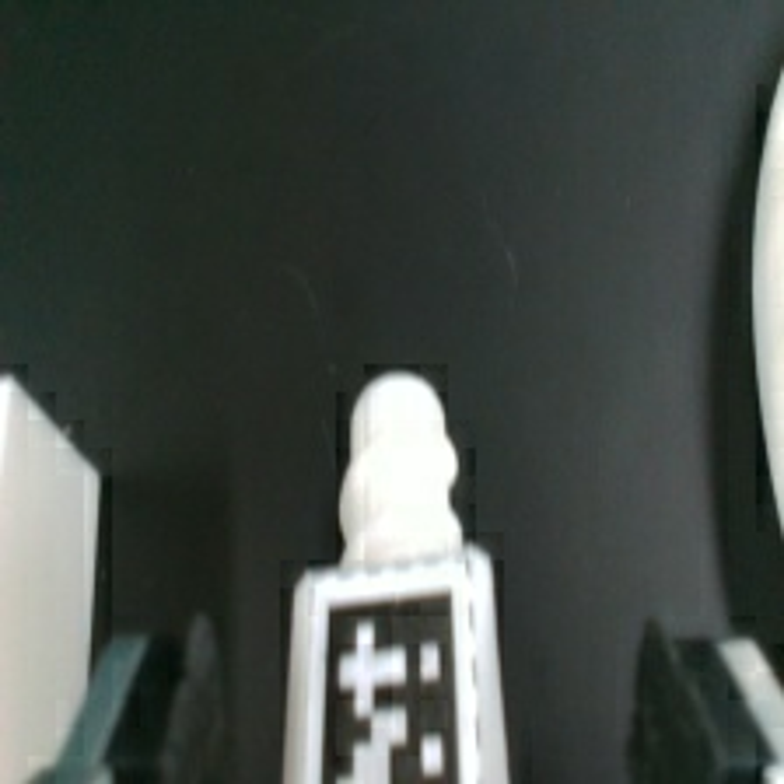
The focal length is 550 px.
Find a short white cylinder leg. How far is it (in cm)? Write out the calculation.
Pixel: (400, 526)
Endpoints: (302, 579), (488, 579)
Apparent size = 488 − 302 = 186 px
Actual size ≈ 2.9 cm
Depth = focal length × actual size / apparent size = 550 × 2.9 / 186 = 8.6 cm
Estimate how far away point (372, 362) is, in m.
0.14
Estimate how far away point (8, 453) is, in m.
0.12
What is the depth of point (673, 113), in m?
0.14
